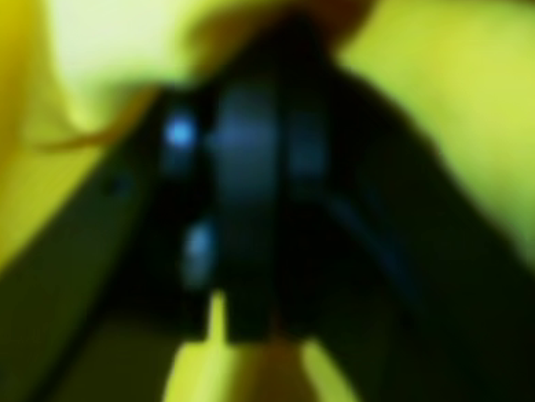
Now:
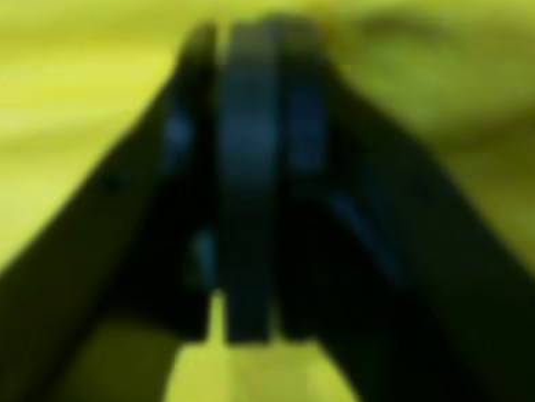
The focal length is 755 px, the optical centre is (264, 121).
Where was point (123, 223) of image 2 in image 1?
on the gripper
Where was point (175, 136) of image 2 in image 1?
on the gripper
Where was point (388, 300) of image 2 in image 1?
on the gripper
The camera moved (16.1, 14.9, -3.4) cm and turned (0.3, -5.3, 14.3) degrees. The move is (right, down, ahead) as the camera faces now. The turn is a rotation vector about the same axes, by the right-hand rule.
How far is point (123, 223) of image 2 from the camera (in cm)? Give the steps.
Same point in image 1: it moves with the camera, so can't triangulate
Estimated depth ≈ 7.8 cm
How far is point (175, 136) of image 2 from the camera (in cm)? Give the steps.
Same point in image 1: it moves with the camera, so can't triangulate
Estimated depth ≈ 9.2 cm
